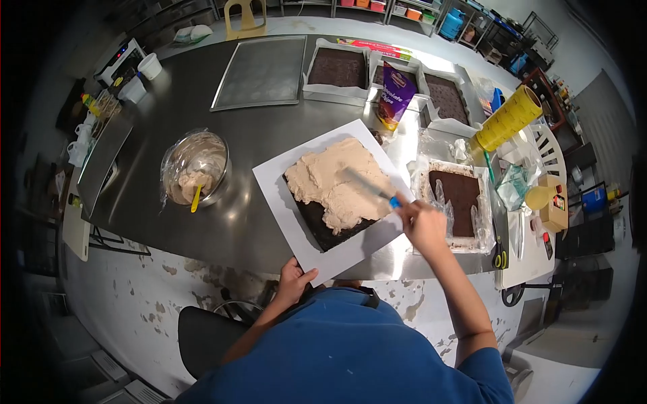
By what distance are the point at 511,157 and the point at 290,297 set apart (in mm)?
1080

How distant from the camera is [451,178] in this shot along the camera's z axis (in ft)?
1.85

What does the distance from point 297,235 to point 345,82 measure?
1.827 ft

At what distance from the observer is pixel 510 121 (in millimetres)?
439

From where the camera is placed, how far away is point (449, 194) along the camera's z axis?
1.799 feet

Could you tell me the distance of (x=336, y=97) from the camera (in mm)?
611

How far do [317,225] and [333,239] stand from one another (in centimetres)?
4.3

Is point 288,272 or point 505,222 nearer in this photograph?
point 288,272

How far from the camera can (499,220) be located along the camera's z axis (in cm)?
59.0

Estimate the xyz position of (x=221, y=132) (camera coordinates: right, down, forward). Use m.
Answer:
(-0.403, -0.259, 0.661)

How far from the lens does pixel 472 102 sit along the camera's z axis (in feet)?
2.30

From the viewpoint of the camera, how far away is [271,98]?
632 millimetres

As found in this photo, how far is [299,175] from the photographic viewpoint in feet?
1.39

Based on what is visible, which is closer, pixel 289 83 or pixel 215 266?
pixel 289 83

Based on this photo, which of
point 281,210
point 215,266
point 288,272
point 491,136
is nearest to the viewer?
point 288,272

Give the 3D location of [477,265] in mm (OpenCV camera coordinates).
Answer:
(478, 204, 522)

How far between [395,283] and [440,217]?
3.537ft

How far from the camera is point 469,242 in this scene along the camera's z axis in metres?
0.54

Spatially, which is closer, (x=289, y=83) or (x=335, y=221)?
(x=335, y=221)

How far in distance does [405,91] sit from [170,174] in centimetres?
67.7

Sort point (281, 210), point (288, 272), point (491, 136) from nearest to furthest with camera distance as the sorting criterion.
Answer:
point (288, 272)
point (281, 210)
point (491, 136)

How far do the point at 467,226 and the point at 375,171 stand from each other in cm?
35.6

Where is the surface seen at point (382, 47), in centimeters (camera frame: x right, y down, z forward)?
(22.0, -64.9, 66.5)
